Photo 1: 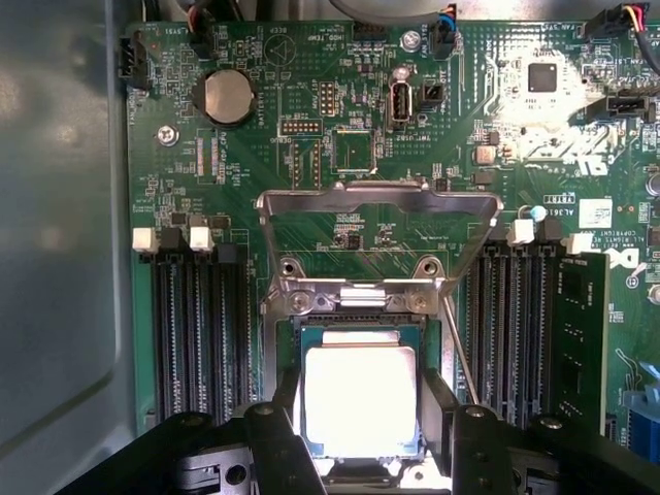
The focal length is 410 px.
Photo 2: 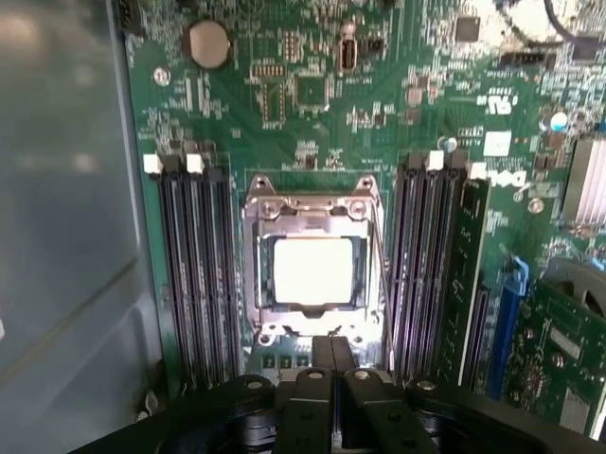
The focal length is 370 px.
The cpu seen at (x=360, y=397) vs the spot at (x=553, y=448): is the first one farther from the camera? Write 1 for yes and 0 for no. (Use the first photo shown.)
1

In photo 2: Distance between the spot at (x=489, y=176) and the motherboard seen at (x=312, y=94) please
10.3 centimeters.

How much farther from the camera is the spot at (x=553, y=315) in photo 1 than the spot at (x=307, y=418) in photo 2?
7.5 centimeters.

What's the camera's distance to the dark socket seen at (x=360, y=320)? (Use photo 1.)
15.8 centimeters.

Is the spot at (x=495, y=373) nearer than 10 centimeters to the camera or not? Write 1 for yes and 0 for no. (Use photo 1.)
0

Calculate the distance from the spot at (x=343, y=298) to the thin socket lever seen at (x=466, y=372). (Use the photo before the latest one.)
5.2 centimeters.

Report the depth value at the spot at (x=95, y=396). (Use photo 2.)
15.8 centimeters.

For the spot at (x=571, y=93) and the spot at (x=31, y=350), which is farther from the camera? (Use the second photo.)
The spot at (x=571, y=93).

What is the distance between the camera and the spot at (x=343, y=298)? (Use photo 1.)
15.8 centimeters.

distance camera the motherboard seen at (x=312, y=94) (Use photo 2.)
18.5 centimeters.

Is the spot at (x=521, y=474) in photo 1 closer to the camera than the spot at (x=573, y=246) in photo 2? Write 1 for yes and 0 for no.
1

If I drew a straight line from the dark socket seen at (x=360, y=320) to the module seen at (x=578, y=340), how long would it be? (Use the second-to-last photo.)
7.8 centimeters.

